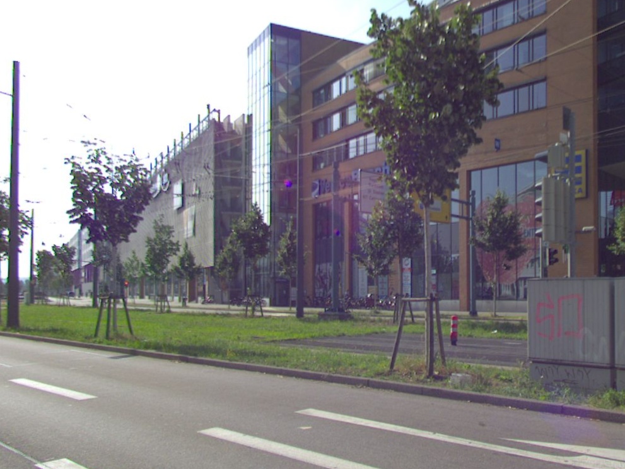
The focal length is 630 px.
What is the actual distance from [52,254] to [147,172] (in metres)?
46.9

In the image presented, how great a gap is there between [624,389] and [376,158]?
163ft

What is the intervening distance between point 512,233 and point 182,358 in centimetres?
2779

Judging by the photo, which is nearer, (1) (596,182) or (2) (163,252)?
(1) (596,182)

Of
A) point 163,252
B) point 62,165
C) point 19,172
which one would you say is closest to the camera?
point 62,165

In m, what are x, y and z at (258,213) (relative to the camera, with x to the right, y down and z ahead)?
(-2.86, -1.12, 35.56)

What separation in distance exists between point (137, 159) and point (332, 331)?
1100 cm

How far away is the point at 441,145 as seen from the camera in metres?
9.18

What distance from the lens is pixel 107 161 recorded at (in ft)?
59.9

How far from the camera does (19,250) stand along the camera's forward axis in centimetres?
2467

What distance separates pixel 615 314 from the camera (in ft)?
23.8

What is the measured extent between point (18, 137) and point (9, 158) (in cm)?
86

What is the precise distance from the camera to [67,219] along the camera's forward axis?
1854 centimetres

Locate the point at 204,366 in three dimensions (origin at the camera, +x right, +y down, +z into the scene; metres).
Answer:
(-1.99, 2.42, 12.02)

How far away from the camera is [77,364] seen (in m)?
13.2

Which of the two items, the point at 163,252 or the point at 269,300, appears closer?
the point at 163,252

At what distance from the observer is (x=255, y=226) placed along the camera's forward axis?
35.1 meters

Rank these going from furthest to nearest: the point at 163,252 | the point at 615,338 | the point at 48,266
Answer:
1. the point at 48,266
2. the point at 163,252
3. the point at 615,338

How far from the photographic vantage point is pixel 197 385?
990 cm

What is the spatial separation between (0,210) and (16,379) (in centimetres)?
1784

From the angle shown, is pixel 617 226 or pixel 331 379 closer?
pixel 331 379

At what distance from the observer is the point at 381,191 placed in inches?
1283

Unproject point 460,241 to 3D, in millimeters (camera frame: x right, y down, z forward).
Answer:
(11241, 506, 46907)
